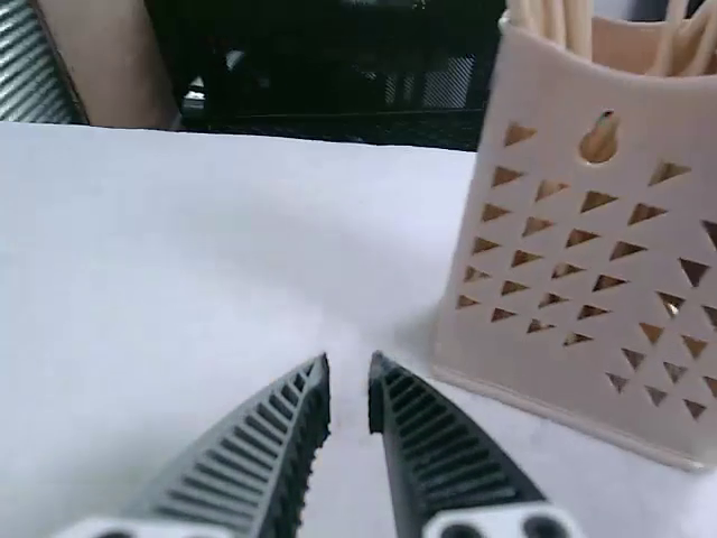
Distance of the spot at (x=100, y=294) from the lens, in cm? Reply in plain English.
Looking through the camera, the spot at (x=100, y=294) is about 27.4 cm away.
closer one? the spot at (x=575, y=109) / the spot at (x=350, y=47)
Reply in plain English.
Of the spot at (x=575, y=109) and the spot at (x=350, y=47), the one in front from the camera's view is the spot at (x=575, y=109).
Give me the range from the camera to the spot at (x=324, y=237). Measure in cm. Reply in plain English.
Along the camera's viewing axis, the spot at (x=324, y=237) is 32.7 cm out.
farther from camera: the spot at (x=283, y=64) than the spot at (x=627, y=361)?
Yes
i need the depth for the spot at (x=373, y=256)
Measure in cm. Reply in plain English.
In camera coordinates, the spot at (x=373, y=256) has a depth of 31.7 cm.
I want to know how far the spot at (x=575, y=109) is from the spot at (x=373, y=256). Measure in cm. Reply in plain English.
The estimated distance from the spot at (x=373, y=256) to the spot at (x=575, y=109) is 18.0 cm.
